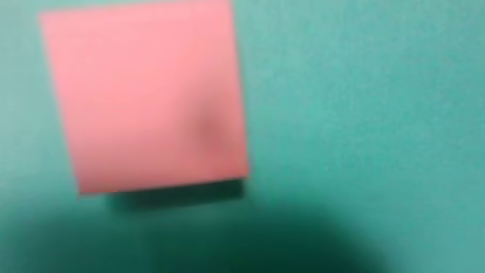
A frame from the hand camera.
Any idea how wide the pink-topped cube is (centimetres)? 3.2 centimeters
Camera-to-green cloth-covered table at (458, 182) range (centimetres)? 14.2 centimeters
depth of the pink-topped cube
Answer in centimetres. 10.1 centimeters
How far is the pink-topped cube at (145, 91) to the green cloth-covered table at (458, 182) (centimetres)? 8.2 centimeters
